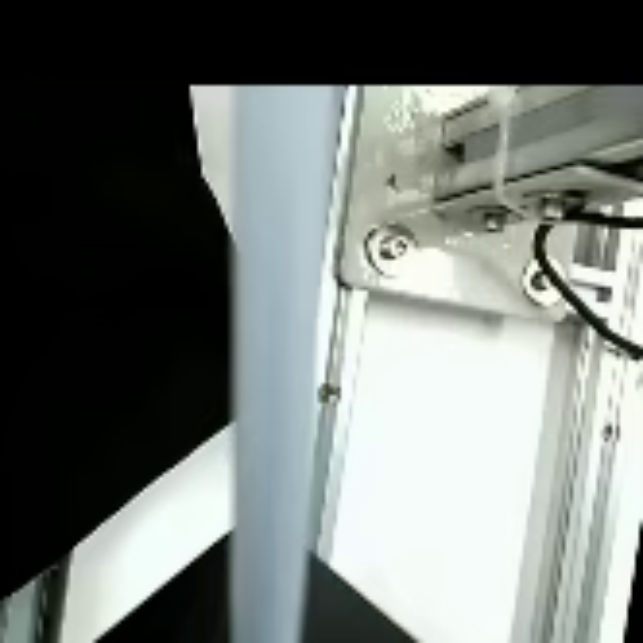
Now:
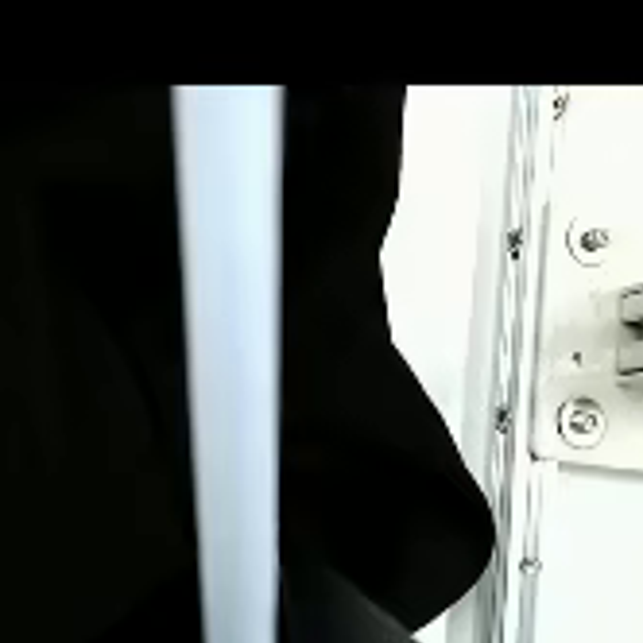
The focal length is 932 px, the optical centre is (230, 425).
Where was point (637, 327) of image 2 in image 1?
[456, 152]
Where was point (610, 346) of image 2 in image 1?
[428, 172]
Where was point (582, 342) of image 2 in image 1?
[401, 167]
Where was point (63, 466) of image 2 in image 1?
out of view
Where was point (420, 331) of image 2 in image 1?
[232, 145]
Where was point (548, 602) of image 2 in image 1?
[349, 431]
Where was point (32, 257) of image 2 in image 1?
out of view
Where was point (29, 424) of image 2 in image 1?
out of view
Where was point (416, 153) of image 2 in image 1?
out of view
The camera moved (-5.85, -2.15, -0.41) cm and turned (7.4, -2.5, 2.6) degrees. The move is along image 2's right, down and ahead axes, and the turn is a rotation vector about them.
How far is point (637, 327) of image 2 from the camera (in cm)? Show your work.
In image 1: (456, 152)
Lens distortion: small
With the camera's turn undone = (456, 152) rotated by (-7.4, 2.5, -2.6) degrees = (482, 266)
Disparity in x = 482 - 637 = -155 px
Pixels from centre = 482 - 230 = 252 px
Depth = (focal length * move right - pixels from centre * move ahead) / disparity = (932 * (-5.85) - 252 * (-0.41)) / (-155) = (-5452.2 - (-103.32)) / (-155) = -5348.88 / (-155) = 34.5 cm
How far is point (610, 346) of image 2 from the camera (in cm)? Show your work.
In image 1: (428, 172)
Lens distortion: small
With the camera's turn undone = (428, 172) rotated by (-7.4, 2.5, -2.6) degrees = (456, 286)
Disparity in x = 456 - 610 = -154 px
Pixels from centre = 456 - 230 = 226 px
Depth = (focal length * move right - pixels from centre * move ahead) / disparity = (932 * (-5.85) - 226 * (-0.41)) / (-154) = (-5452.2 - (-92.66)) / (-154) = -5359.54 / (-154) = 34.8 cm
